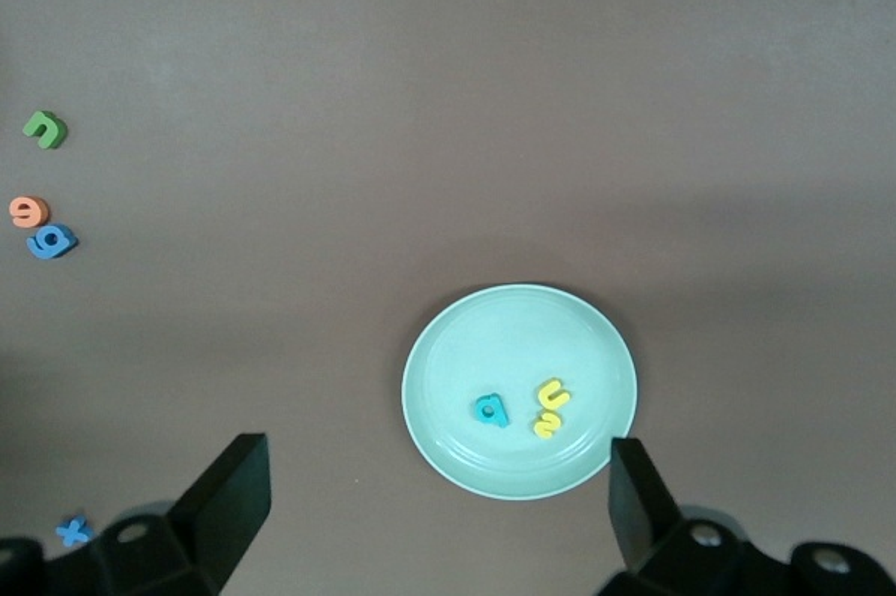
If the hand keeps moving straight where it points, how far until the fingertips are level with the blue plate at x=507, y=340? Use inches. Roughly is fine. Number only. 13
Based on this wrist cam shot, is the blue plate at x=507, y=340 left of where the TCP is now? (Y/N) N.
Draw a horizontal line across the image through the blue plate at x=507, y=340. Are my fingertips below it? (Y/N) Y.
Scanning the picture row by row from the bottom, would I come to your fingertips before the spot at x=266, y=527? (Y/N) N.
